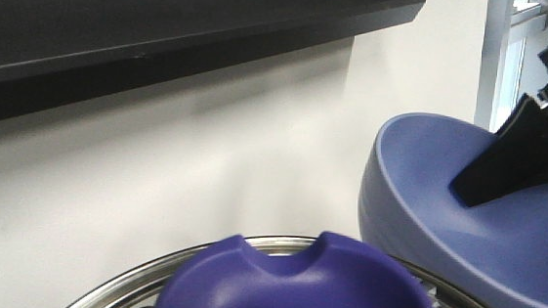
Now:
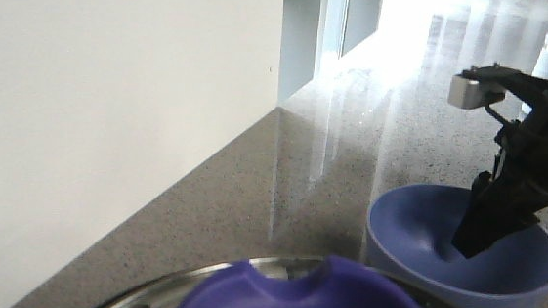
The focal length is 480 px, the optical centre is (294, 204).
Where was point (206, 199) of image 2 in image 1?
hidden
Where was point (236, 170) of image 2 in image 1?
hidden
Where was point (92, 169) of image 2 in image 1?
[350, 219]
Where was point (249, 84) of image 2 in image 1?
hidden
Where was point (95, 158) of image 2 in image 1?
[353, 212]
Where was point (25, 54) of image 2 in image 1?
[330, 149]
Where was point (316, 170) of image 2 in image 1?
hidden
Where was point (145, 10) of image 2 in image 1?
[389, 111]
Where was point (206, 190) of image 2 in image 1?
hidden
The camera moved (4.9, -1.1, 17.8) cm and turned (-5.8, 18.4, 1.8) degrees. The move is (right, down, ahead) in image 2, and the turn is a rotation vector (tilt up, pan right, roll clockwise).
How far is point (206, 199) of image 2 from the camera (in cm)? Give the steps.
Match in image 1: hidden, so can't triangulate
Estimated depth ≈ 51.4 cm
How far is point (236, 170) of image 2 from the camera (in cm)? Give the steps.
Match in image 1: hidden, so can't triangulate
Estimated depth ≈ 57.2 cm
